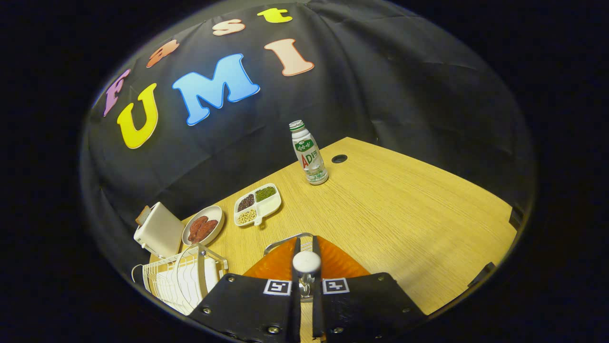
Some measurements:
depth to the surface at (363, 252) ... 8.1 inches
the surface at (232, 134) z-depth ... 23.2 inches
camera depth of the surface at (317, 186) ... 17.0 inches
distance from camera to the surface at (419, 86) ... 15.6 inches
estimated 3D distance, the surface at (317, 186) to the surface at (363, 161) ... 6.9 inches
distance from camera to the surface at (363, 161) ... 18.4 inches
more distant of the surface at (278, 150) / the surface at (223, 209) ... the surface at (278, 150)
